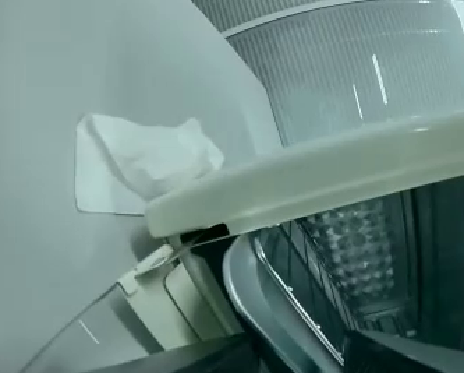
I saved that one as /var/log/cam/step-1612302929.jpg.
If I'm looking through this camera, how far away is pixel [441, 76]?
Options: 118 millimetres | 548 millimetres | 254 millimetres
548 millimetres
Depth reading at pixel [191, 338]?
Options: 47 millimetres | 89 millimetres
89 millimetres
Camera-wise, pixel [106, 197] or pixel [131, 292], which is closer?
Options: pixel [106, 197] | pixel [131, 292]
pixel [131, 292]
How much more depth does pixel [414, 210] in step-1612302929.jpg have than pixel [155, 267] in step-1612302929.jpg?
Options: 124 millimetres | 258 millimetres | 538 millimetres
124 millimetres
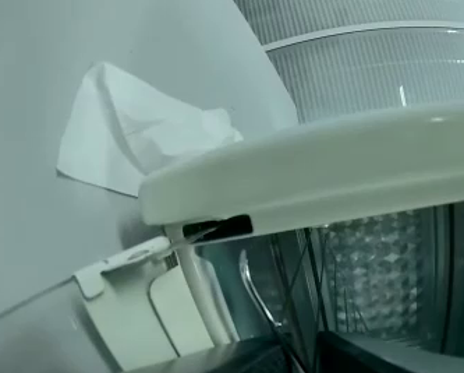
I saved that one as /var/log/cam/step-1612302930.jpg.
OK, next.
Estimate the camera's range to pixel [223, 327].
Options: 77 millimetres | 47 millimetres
77 millimetres
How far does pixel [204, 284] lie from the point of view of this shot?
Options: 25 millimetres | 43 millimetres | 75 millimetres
75 millimetres
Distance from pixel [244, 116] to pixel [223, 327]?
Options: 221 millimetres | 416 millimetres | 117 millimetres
221 millimetres
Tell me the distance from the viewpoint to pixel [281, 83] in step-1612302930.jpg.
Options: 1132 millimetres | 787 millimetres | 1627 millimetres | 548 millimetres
548 millimetres
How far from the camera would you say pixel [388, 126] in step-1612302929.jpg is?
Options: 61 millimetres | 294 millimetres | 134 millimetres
61 millimetres
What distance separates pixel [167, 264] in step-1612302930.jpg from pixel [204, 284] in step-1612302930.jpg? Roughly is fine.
15 millimetres.
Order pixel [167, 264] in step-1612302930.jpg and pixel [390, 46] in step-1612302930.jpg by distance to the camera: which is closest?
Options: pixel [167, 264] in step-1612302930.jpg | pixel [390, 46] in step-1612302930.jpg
pixel [167, 264] in step-1612302930.jpg
